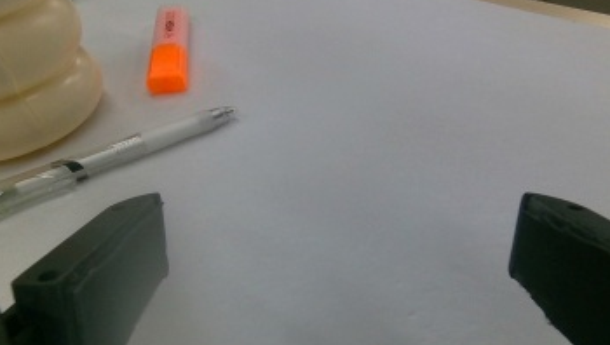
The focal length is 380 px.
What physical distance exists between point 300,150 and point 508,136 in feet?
0.379

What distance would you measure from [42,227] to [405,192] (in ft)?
0.531

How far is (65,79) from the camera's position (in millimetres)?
188

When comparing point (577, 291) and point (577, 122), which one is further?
point (577, 122)

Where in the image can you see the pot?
[9, 70]

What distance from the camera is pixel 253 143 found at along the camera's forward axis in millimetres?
204

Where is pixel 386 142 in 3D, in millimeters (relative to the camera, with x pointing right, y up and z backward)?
(44, 16, -205)

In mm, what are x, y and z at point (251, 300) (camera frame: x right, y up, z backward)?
(-19, -47, -137)

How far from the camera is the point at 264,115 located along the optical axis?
8.75 inches

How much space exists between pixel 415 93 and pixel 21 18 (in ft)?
0.682

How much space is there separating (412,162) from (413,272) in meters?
0.065

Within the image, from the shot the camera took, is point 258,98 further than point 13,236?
Yes

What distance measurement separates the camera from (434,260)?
151 millimetres

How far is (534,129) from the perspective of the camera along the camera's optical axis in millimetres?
215

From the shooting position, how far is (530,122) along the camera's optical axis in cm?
22.0

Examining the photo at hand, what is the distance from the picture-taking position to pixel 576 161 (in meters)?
0.196

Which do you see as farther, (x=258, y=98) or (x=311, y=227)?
(x=258, y=98)

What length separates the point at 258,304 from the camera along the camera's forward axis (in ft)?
0.449
